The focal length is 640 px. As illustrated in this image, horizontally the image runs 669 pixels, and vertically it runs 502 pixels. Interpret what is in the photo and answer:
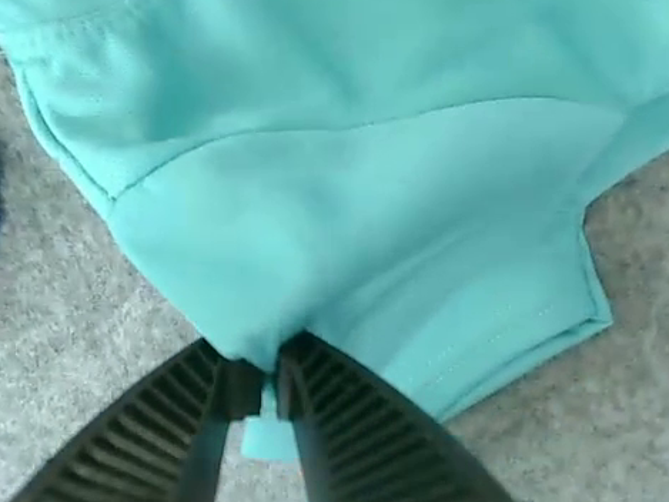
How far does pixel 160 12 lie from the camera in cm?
15.6

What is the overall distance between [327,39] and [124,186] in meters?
0.063

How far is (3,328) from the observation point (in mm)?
232

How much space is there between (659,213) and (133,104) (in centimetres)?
17.5

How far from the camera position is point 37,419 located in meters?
0.243

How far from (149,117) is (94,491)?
9.4 centimetres

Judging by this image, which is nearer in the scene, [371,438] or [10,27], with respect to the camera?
[371,438]

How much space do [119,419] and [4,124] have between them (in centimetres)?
15.2

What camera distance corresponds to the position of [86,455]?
0.298 feet

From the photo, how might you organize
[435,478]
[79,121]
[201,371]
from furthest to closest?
[79,121]
[201,371]
[435,478]

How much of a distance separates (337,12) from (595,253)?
0.126 m

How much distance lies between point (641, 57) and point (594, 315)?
83 mm

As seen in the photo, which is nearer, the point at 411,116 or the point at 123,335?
the point at 411,116

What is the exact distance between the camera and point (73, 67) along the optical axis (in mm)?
152

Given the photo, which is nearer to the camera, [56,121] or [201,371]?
[201,371]

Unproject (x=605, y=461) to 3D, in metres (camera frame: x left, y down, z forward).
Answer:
(-0.102, 0.080, 0.253)

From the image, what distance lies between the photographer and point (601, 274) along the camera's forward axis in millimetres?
230

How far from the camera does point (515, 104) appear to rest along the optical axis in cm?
17.3

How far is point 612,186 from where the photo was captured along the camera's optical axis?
0.221 meters

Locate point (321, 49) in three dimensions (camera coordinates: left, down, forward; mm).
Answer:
(3, -51, 163)

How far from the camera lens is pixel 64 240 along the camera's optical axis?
0.222 meters

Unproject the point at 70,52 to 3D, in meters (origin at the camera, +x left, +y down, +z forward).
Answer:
(0.064, -0.048, 0.152)

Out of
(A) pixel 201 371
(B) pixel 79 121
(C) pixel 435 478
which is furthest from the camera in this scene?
(B) pixel 79 121
